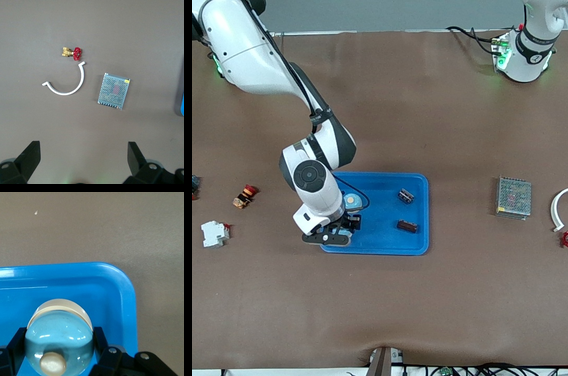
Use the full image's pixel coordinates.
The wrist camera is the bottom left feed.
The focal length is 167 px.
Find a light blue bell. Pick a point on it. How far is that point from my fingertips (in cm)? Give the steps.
Where the fingertips would meet: pixel (60, 334), depth ≈ 16.4 cm
Light blue bell: pixel (59, 335), depth ≈ 12.1 cm
Ahead = object depth − fingertip depth = 12.1 − 16.4 = -4.3 cm
Right of the fingertips ≈ 0.2 cm
Down from the fingertips ≈ -1.4 cm
Distance = √(ahead² + right² + down²) = √((-4.3)² + 0.2² + (-1.4)²) = 4.5 cm
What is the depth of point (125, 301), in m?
0.157
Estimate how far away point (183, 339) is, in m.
0.186
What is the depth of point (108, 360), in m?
0.100
